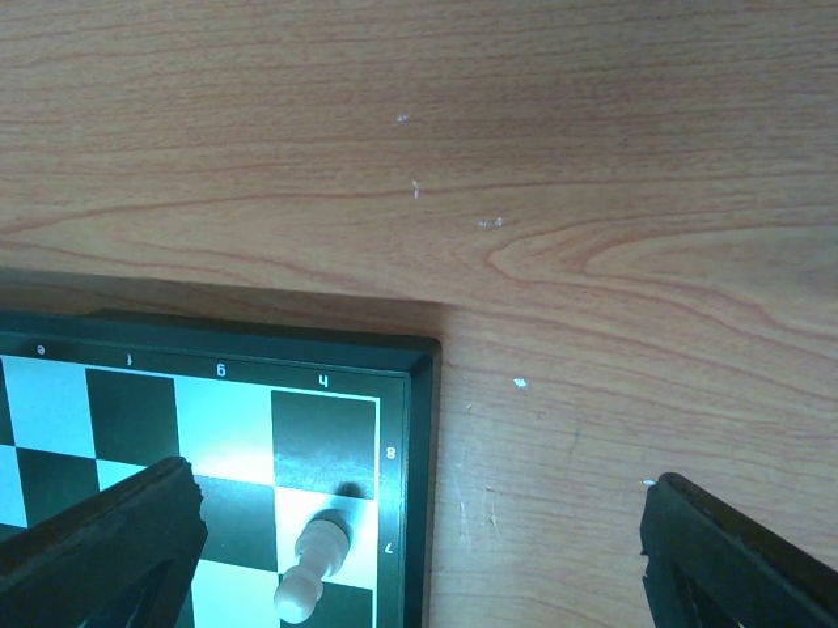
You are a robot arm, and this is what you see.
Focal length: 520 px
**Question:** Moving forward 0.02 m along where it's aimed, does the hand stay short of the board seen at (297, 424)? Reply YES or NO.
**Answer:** YES

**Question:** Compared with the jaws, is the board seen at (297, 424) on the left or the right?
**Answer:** The answer is left.

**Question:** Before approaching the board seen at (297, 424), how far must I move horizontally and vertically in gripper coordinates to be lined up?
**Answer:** Move 0.037 m left and 0.022 m down.

